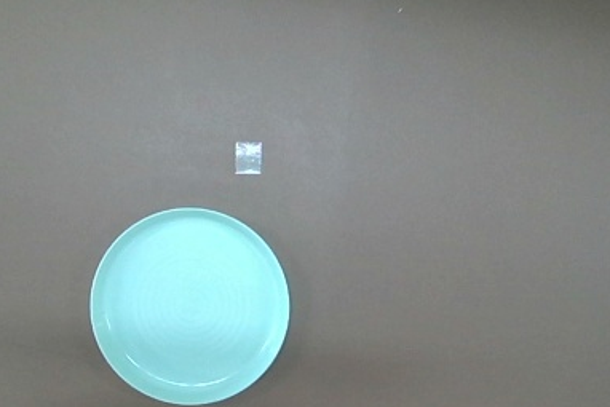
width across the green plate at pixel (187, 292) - 7 inches
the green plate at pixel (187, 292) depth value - 23 inches
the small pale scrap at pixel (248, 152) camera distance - 23 inches
